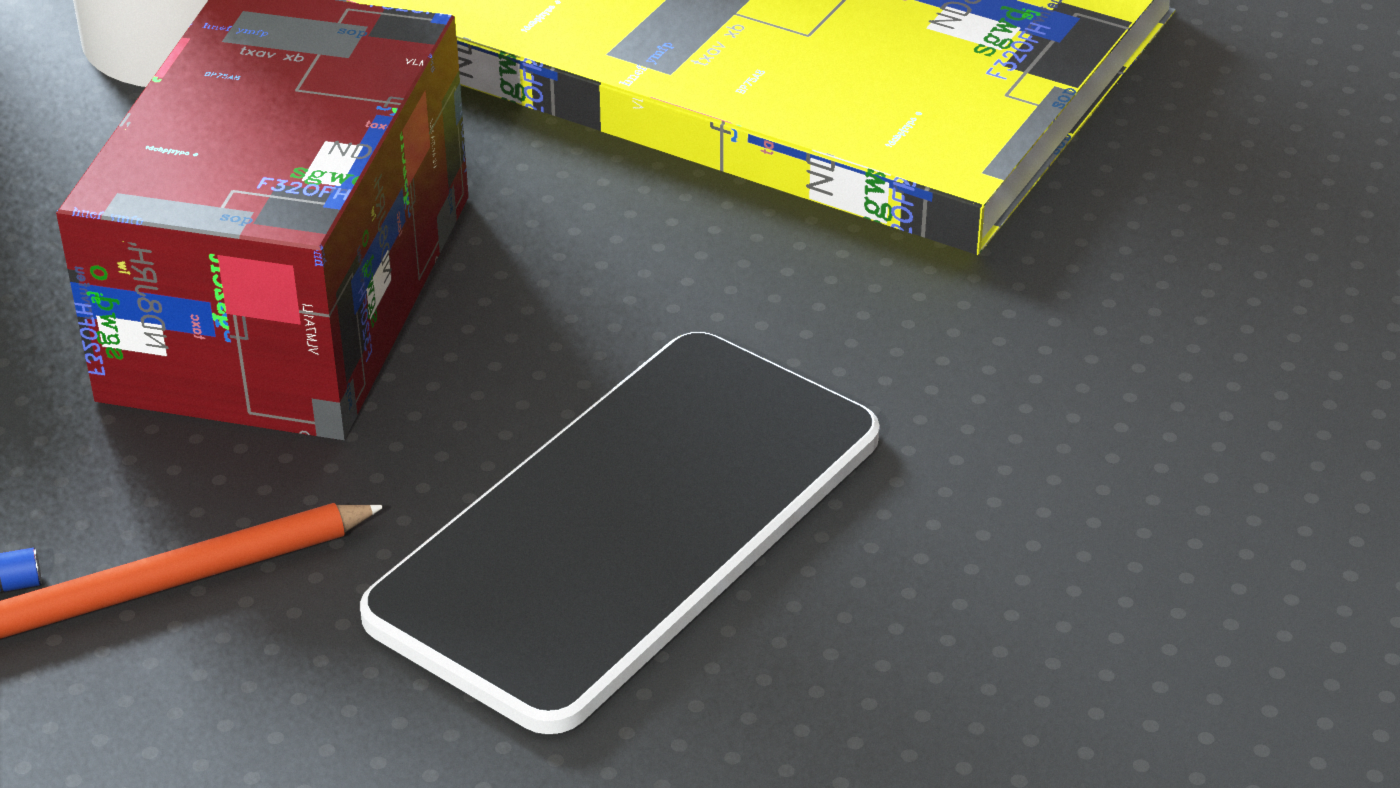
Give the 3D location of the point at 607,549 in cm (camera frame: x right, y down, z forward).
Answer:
(-2.5, 4.2, 69.6)

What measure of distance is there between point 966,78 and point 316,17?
21.7 cm

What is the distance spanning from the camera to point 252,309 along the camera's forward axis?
718 millimetres

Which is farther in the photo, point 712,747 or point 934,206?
point 934,206

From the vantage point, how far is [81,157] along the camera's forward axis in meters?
0.853

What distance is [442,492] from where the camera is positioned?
0.726 meters

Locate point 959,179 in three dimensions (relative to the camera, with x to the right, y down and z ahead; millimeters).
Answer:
(82, -68, 809)

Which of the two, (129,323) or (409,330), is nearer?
(129,323)

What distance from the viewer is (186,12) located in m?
0.865

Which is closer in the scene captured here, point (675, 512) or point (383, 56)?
point (675, 512)

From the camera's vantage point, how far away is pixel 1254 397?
757 millimetres

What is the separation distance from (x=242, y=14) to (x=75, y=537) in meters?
0.177

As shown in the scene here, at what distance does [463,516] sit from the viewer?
27.82 inches

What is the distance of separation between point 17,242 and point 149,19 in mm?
98

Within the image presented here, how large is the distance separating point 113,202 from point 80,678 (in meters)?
0.135

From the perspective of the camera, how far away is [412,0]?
0.891 m

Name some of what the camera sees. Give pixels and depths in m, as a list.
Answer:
- box (269, 213): 0.710 m

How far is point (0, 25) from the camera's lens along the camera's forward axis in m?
0.915
